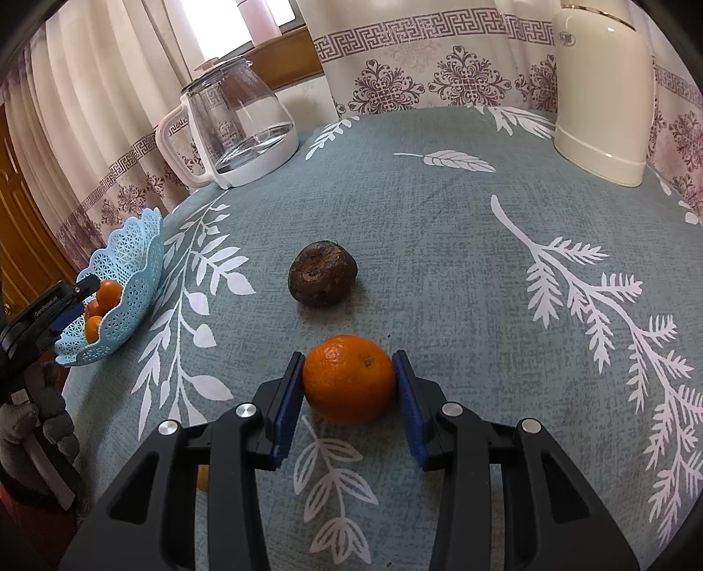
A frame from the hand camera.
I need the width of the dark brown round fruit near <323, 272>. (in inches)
Approximately 1.5 in
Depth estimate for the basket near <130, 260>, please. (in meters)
Approximately 0.279 m
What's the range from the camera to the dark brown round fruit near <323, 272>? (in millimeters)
Approximately 153 mm
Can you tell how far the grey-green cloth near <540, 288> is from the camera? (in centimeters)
Approximately 12.2 cm
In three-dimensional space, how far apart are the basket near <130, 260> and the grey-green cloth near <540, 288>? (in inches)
Approximately 17.1 in
